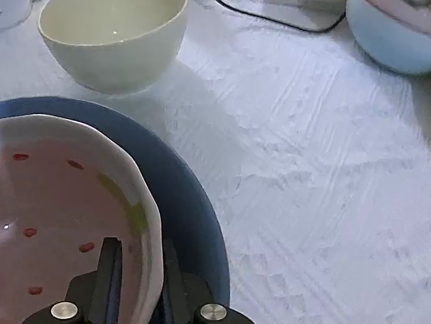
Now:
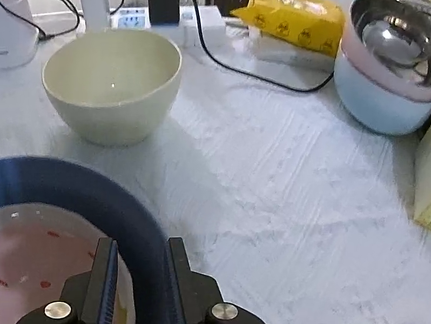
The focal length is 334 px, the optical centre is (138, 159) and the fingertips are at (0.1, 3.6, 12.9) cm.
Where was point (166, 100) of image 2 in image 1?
[172, 40]
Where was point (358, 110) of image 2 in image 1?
[375, 49]
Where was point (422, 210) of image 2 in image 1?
out of view
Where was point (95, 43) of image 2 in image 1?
out of view
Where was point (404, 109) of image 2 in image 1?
[422, 46]
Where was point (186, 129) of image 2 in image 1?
[196, 71]
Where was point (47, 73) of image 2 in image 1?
[43, 19]
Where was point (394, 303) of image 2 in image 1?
[429, 250]
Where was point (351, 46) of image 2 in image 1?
out of view
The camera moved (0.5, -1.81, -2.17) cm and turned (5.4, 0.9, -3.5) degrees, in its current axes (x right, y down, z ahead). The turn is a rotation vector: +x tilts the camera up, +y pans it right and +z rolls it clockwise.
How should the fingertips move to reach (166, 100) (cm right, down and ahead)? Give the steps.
In image 1: (172, 40)
Lens distortion: too large to triangulate
Depth ≈ 25.5 cm
Right of the camera = (x − centre x) × depth ÷ focal length = (166 − 138) × 25.5 ÷ 334 = 2.1 cm
Down from the camera = (y − centre y) × depth ÷ focal length = (100 − 159) × 25.5 ÷ 334 = -4.5 cm
Offset = (right, down, depth) − fingertips = (2.1, -4.5, 25.5) − (0.1, 3.6, 12.9) = (2.0, -8.1, 12.6) cm
Between the fingers? no
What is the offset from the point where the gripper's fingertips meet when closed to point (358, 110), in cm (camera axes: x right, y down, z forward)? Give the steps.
In image 1: (375, 49)
Lens distortion: too large to triangulate
Depth ≈ 26.7 cm
Right of the camera ≈ 21.1 cm
Down from the camera ≈ -4.7 cm
Offset = (right, down, depth) − fingertips = (21.1, -4.7, 26.7) − (0.1, 3.6, 12.9) = (21.0, -8.3, 13.8) cm
Between the fingers? no
